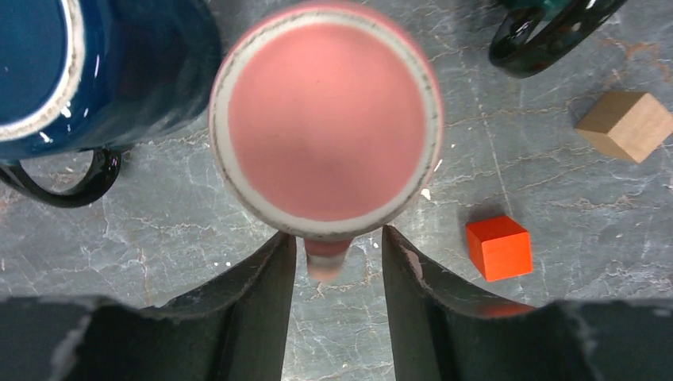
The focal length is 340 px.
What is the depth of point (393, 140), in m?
0.087
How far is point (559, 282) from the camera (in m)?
0.213
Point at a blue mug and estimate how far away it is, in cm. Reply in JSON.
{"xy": [48, 63], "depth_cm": 9.6}
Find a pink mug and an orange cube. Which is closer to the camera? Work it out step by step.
Pink mug: at (325, 119), depth ≈ 8.7 cm
Orange cube: at (498, 248), depth ≈ 17.9 cm
Compare the depths: 8.7 < 17.9
Closer: pink mug
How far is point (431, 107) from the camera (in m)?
0.087
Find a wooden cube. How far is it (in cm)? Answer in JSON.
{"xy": [627, 125], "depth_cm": 16.2}
